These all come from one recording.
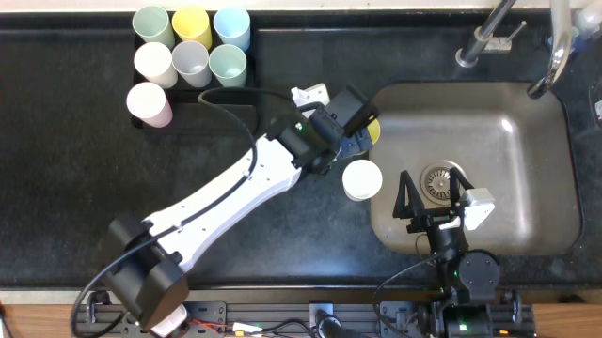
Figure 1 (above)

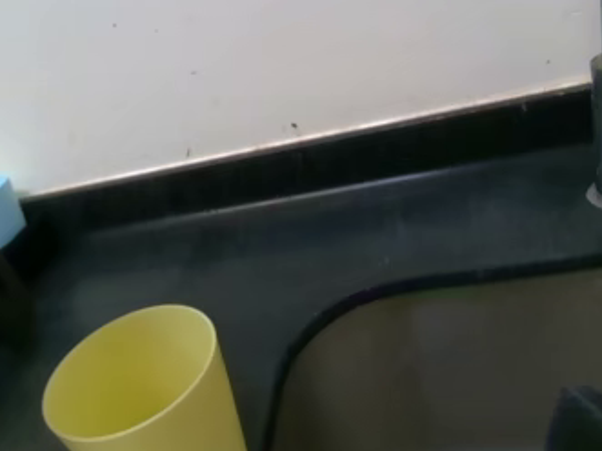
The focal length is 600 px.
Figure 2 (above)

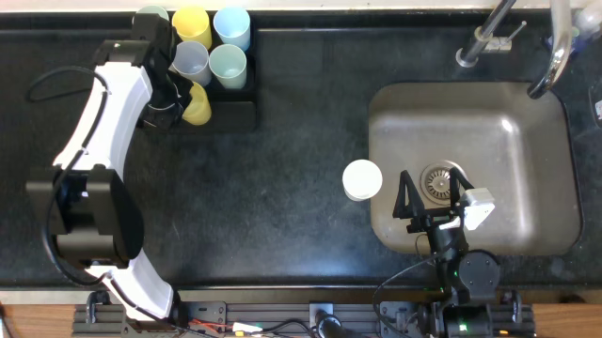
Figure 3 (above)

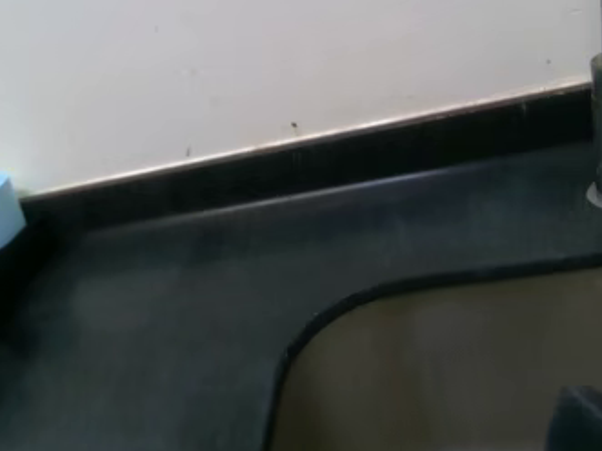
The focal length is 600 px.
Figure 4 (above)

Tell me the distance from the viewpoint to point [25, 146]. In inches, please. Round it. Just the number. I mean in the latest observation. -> 21
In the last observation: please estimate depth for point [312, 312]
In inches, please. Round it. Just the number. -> 15
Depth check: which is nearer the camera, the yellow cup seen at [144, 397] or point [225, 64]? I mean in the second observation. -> yellow cup seen at [144, 397]
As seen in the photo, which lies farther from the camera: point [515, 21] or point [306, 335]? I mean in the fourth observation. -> point [515, 21]
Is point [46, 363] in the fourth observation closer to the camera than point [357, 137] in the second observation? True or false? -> True.
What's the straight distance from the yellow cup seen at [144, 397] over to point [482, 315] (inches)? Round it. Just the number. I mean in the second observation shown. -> 8
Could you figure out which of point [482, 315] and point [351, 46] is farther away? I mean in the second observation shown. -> point [351, 46]
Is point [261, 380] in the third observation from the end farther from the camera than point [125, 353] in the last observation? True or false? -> False.
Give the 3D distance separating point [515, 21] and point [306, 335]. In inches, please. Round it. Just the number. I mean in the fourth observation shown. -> 11
